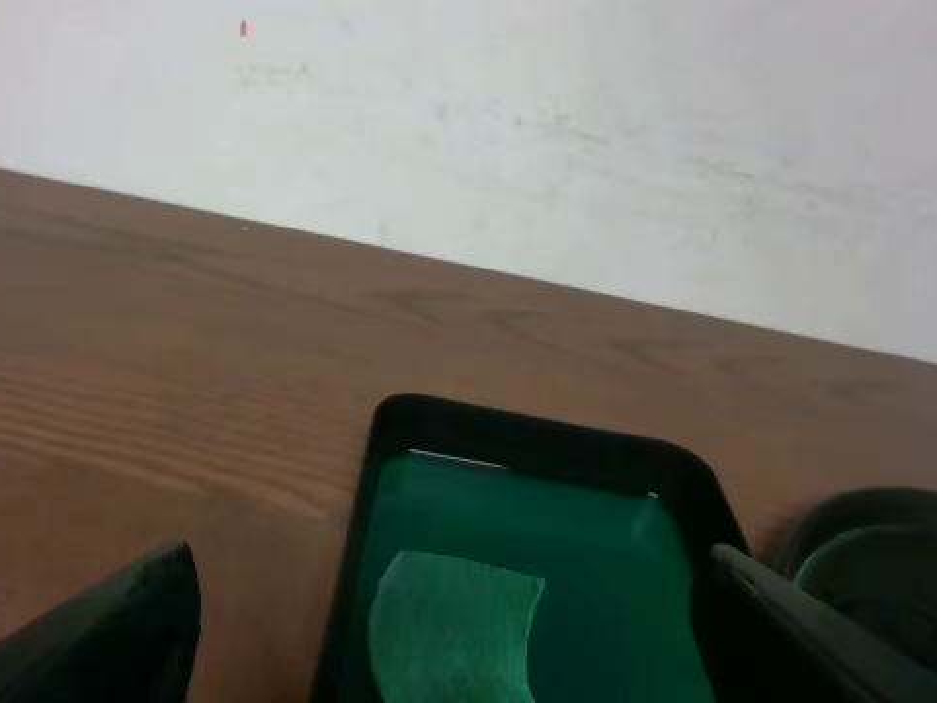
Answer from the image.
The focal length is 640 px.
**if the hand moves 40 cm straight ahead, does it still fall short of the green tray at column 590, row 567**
Nope.

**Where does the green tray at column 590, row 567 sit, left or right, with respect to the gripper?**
Right, judging by the image.

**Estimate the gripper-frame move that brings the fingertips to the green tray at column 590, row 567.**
You'd move 7.3 cm right, 16.6 cm down and 16.9 cm forward.

